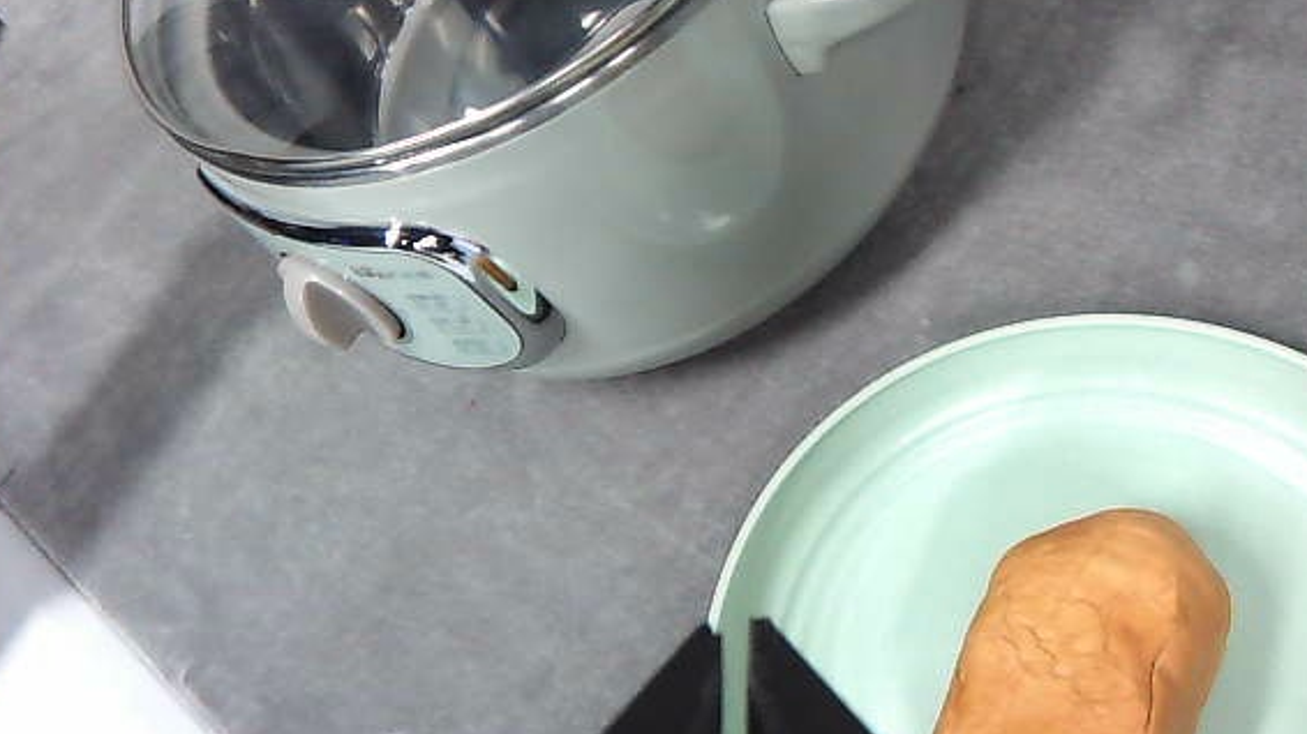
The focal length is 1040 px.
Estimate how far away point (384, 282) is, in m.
0.288
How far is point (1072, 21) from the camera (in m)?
0.361
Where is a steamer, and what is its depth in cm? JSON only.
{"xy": [553, 114], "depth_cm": 24.2}
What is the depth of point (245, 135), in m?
0.298
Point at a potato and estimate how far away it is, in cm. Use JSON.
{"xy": [1081, 691], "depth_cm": 22.2}
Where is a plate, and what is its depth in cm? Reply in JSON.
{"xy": [943, 483], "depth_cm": 30.6}
